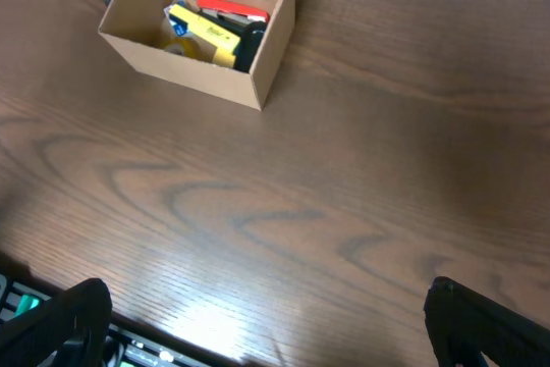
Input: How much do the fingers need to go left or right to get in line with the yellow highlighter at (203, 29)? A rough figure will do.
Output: Best guess: 8 cm to the left.
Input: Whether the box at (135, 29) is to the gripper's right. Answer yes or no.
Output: No
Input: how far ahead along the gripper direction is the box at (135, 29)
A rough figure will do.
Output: 40 cm from the fingertips.
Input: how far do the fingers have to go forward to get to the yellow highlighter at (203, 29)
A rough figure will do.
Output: The yellow highlighter at (203, 29): 41 cm.
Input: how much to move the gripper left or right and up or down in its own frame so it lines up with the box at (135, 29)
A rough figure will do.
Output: Move the gripper 17 cm to the left and 7 cm up.
